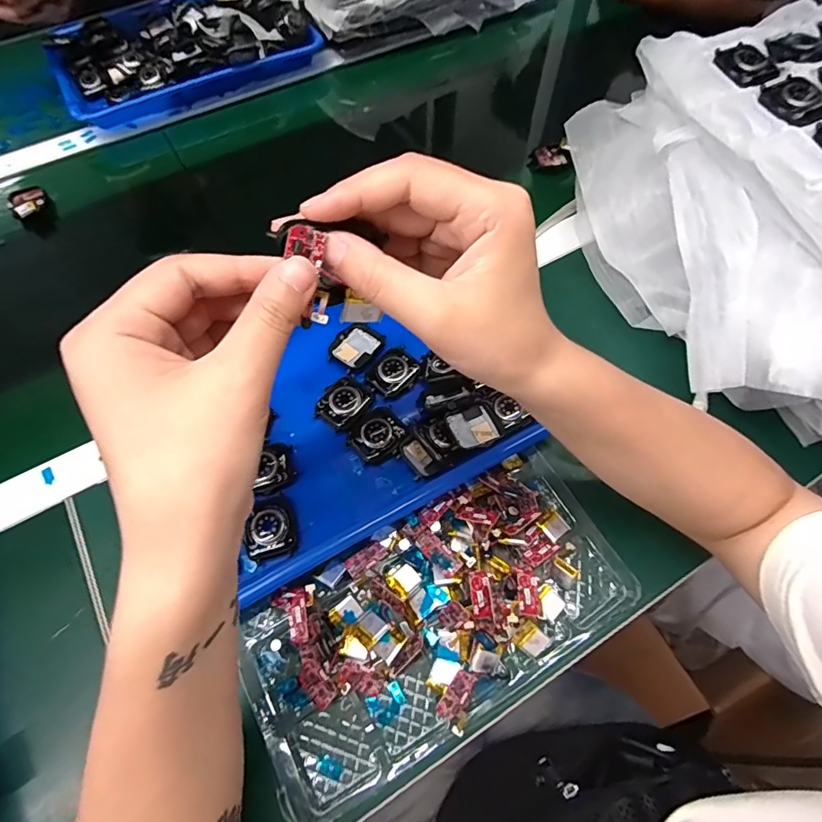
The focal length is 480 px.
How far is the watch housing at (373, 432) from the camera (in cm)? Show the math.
Opposite edges: (356, 453), (398, 417)
Physical size ≈ 4.3 cm
Size in pixels = √((398 − 356)² + (453 − 417)²) = 55 px
Depth = focal length × physical size / size in pixels = 480 × 4.3 / 55 = 37.5 cm
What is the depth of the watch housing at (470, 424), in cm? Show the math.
Opposite edges: (453, 437), (493, 420)
Physical size ≈ 3.3 cm
Size in pixels = √((493 − 453)² + (437 − 420)²) = 43 px
Depth = focal length × physical size / size in pixels = 480 × 3.3 / 43 = 36.8 cm
